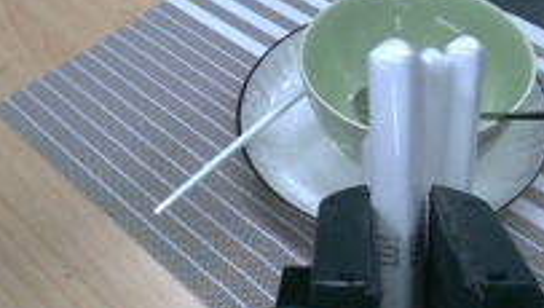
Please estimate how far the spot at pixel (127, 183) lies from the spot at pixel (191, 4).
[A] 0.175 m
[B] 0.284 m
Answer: A
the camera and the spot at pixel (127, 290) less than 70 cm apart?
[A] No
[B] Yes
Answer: B
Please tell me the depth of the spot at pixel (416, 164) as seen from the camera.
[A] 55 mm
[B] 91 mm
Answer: B
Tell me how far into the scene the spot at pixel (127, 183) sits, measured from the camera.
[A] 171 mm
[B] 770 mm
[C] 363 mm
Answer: C
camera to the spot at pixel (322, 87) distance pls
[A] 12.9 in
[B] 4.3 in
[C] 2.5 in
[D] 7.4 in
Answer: A
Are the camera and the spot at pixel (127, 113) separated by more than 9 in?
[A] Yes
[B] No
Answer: A
